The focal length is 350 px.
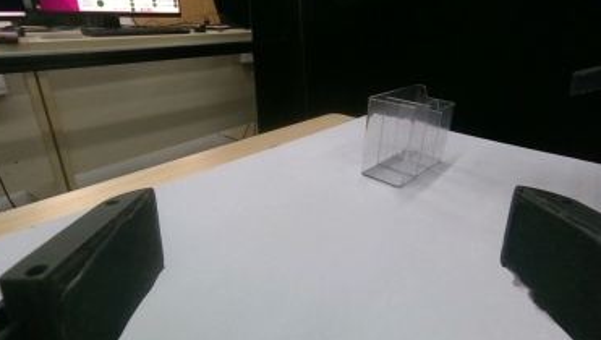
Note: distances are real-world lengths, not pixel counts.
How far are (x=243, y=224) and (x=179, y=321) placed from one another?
12.4cm

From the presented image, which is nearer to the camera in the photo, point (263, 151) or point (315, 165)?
point (315, 165)

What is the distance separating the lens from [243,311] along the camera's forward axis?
24.8cm

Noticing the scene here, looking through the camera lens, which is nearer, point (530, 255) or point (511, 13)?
point (530, 255)

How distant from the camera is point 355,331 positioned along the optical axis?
9.26 inches

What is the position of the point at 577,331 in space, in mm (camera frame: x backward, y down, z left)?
(-69, 32, -55)

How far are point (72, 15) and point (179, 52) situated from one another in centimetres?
68.7

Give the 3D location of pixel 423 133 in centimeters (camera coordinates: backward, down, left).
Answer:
(-42.3, -4.3, -14.7)

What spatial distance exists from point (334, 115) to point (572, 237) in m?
0.703

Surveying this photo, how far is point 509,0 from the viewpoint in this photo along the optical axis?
2.820 ft

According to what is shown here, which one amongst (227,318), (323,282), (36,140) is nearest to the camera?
(227,318)

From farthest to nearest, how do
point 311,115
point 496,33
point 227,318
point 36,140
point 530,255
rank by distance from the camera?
point 311,115
point 36,140
point 496,33
point 227,318
point 530,255

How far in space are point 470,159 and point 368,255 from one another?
0.294m

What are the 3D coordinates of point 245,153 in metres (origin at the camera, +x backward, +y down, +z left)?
(-0.569, -0.027, 0.089)

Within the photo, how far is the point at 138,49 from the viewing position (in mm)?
1074

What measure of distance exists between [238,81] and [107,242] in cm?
189.3

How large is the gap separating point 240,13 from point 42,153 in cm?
121.6

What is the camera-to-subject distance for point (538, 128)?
87.3 centimetres

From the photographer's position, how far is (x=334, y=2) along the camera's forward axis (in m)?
1.286

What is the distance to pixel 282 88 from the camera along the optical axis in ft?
4.943

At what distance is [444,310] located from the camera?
0.254m

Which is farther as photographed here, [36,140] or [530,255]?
[36,140]

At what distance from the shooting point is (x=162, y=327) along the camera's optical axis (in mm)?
232
